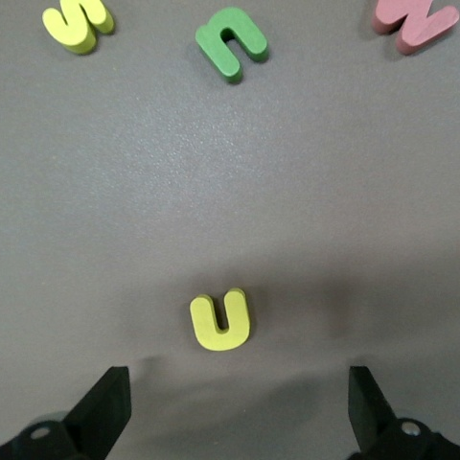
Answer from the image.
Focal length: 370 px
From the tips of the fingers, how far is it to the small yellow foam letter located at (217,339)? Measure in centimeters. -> 2.2 cm away.
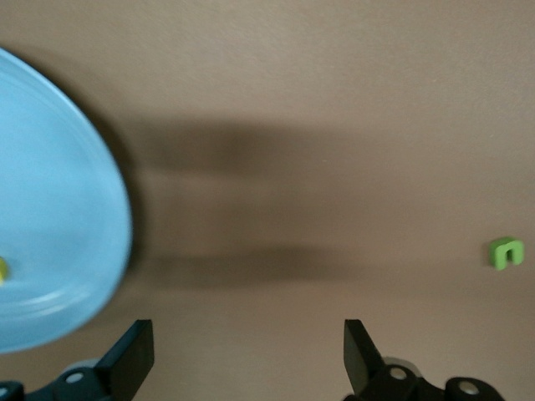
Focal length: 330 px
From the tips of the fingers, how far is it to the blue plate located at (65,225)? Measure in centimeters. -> 13.8 cm away.
